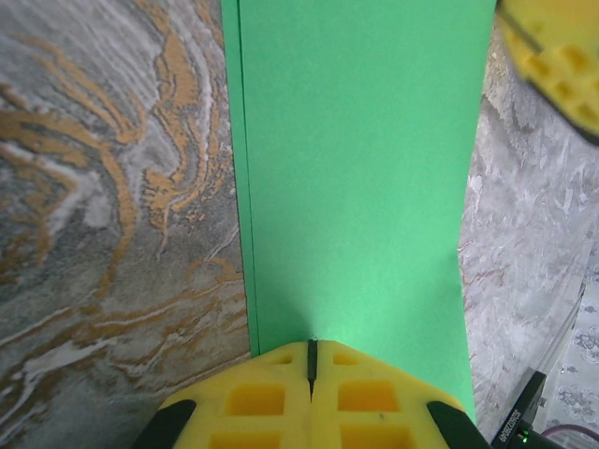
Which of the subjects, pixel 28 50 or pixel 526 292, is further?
pixel 526 292

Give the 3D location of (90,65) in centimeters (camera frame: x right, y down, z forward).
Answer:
(-2.7, -2.0, 4.6)

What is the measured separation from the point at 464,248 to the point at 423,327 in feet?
0.135

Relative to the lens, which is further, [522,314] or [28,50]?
[522,314]

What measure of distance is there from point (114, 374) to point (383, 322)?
80 millimetres

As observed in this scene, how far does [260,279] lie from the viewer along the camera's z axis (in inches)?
3.01

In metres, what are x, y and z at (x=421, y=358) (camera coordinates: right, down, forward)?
(0.045, 0.051, 0.140)

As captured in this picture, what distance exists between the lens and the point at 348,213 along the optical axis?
9.1cm

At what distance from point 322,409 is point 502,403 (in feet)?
1.058

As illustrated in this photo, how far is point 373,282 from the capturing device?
107 millimetres

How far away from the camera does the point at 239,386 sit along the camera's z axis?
70mm

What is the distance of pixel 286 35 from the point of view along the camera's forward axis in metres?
0.066

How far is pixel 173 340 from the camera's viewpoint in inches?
2.58

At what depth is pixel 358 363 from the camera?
0.252 feet

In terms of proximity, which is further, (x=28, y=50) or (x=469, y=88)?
(x=469, y=88)

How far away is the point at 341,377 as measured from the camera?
0.234ft

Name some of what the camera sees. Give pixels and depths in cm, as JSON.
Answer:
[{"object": "table", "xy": [113, 235], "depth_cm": 5.4}, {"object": "folded green sheet", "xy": [365, 168], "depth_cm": 9.1}]
